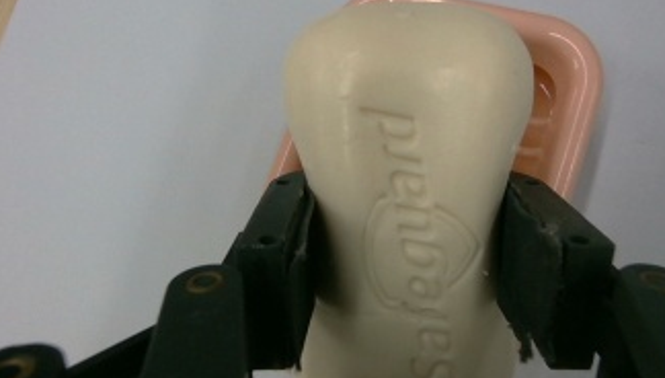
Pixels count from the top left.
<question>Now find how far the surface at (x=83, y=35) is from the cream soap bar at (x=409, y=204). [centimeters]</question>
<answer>22.1 cm.</answer>
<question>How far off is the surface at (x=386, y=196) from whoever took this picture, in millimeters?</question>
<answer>81 mm.</answer>
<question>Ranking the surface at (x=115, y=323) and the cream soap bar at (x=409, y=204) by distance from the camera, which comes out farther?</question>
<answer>The surface at (x=115, y=323).</answer>
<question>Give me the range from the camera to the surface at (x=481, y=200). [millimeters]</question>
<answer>82 mm.</answer>
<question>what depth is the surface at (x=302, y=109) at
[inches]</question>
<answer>3.3 in.</answer>
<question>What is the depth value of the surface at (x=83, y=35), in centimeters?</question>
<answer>23.2 cm.</answer>
